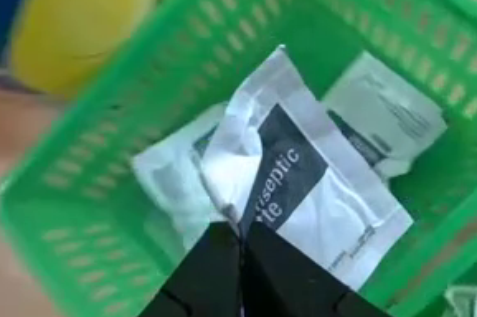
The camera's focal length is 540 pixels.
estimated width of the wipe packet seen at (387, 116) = 1.6 in
